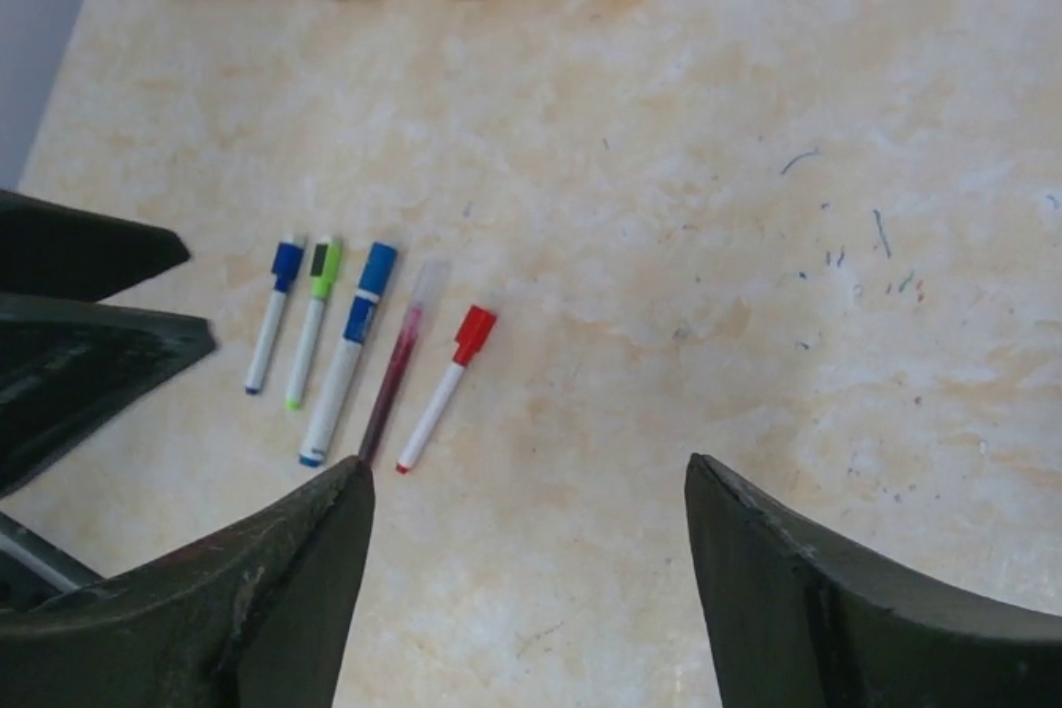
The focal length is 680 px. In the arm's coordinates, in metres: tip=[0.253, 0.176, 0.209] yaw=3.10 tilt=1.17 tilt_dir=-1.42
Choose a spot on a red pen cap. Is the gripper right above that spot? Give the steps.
Red pen cap: pixel (475, 329)
Where the gripper would land: (709, 513)
Error right in the image ~ -0.119 m
Error up in the image ~ 0.102 m
Image right, in the arm's axes = (cos(yaw), sin(yaw)) = (cos(3.10), sin(3.10)) = (-0.999, 0.042)
Image up, in the arm's axes = (-sin(yaw), cos(yaw)) = (-0.042, -0.999)
Move = error right * image right + error up * image up = -0.119 * (-0.999, 0.042) + 0.102 * (-0.042, -0.999) = (0.115, -0.107) m
Target = tip + move = (0.253, 0.176) + (0.115, -0.107) = (0.368, 0.069) m
Distance to move = sqrt(0.115**2 + (-0.107)**2) = 0.157 m
Lined up (within 0.02 m)? 0.157 >= 0.02, so no
